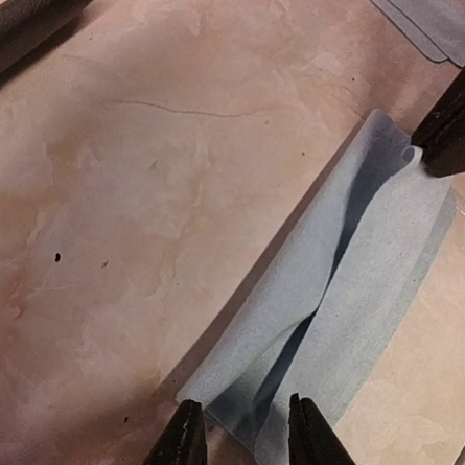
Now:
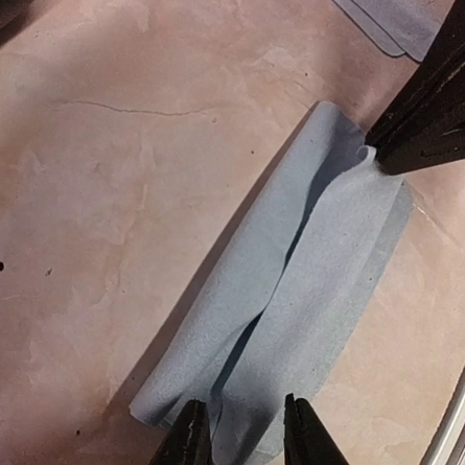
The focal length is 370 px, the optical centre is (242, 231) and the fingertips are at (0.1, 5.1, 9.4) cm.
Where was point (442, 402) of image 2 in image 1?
out of view
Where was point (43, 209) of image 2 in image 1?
[99, 204]
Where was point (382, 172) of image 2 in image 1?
[429, 175]
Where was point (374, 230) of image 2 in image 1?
[420, 233]
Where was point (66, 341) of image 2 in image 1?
[119, 330]
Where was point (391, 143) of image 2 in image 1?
[438, 144]
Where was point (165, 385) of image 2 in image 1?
[212, 375]
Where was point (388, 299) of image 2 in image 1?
[430, 299]
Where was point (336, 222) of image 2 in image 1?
[385, 225]
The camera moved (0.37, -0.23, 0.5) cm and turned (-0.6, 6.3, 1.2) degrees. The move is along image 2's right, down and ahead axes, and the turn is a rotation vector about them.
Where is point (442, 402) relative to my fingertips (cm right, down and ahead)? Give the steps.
Same point in image 1: out of view, so can't triangulate
Depth ≈ 13.1 cm
Right of the camera ≈ 8.6 cm
Down from the camera ≈ 7.4 cm
Offset = (right, down, depth) − fingertips = (8.6, 7.4, 13.1) − (0.1, 5.1, 9.4) = (8.5, 2.3, 3.7) cm
Between the fingers? no
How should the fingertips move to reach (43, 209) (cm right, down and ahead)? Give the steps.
Same point in image 1: (99, 204)
Lens distortion: too large to triangulate
Depth ≈ 11.2 cm
Right of the camera ≈ -6.7 cm
Down from the camera ≈ -0.7 cm
Offset = (right, down, depth) − fingertips = (-6.7, -0.7, 11.2) − (0.1, 5.1, 9.4) = (-6.8, -5.8, 1.8) cm
Between the fingers? no
